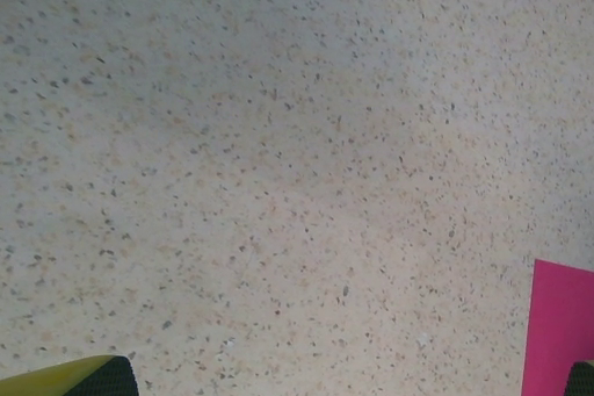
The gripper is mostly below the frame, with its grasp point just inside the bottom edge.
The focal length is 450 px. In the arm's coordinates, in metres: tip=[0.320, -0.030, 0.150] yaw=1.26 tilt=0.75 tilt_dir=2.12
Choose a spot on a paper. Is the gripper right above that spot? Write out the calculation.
Paper: at (586, 329)
Spot straight below the gripper: (196, 303)
Gap right in the image ≈ 0.304 m
Gap up in the image ≈ -0.039 m
Image right, in the arm's axes = (cos(yaw), sin(yaw)) = (cos(1.26), sin(1.26)) = (0.306, 0.952)
Image up, in the arm's axes = (-sin(yaw), cos(yaw)) = (-0.952, 0.306)
Move = gap right × image right + gap up × image up = 0.304 × (0.306, 0.952) + (-0.039) × (-0.952, 0.306) = (0.130, 0.277) m
Goal = tip + move = (0.320, -0.030) + (0.130, 0.277) = (0.450, 0.247) m
Length of the move = √(0.130² + 0.277²) = 0.306 m
Lined up (within 0.02 m)? 0.306 ≥ 0.02, so no
